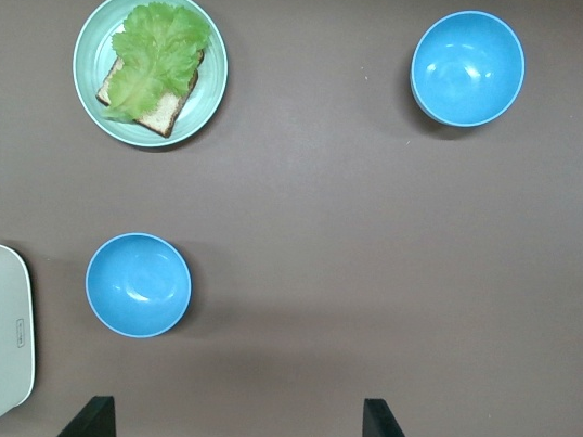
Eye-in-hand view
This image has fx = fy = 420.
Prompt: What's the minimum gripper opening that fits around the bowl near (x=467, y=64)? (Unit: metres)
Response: It's about 0.131 m across.

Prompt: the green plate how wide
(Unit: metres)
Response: Just about 0.200 m.

